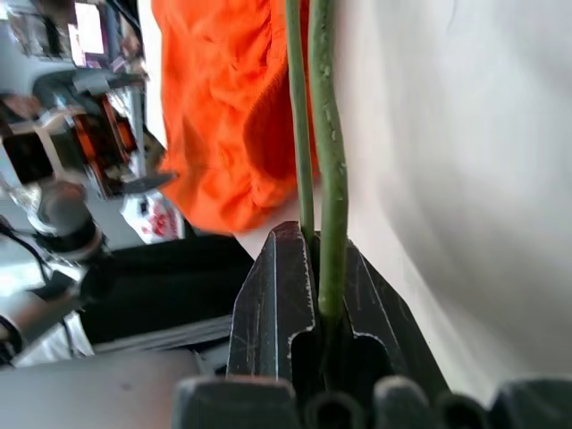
Between the spot at column 484, row 281 and the spot at column 335, row 323, the one more in the foreground is the spot at column 335, row 323.
The estimated depth of the spot at column 209, row 71 from the camera is 22.6 cm.
The distance from the camera to the spot at column 188, row 206 comes out to 30.3 cm.
From the look of it, the spot at column 551, row 18 is 7.6 cm from the camera.
The estimated depth of the spot at column 434, row 248 from the camera is 11.1 cm.
